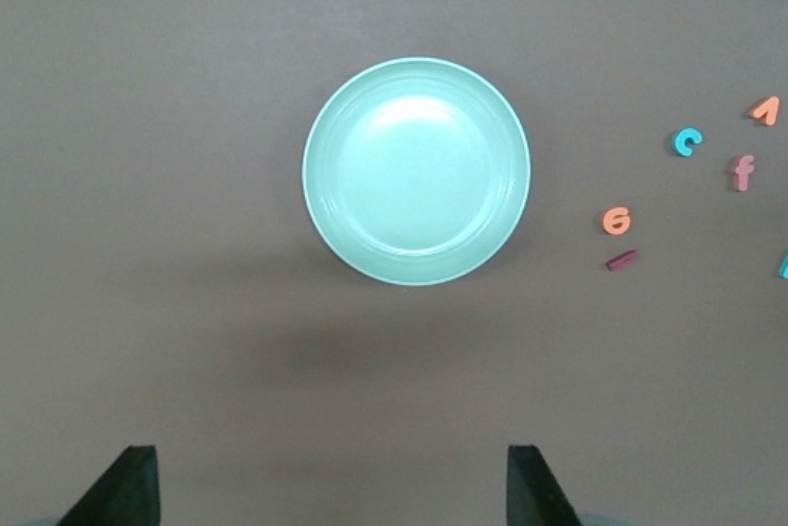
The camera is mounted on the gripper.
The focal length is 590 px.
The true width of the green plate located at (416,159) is 19.6 cm.
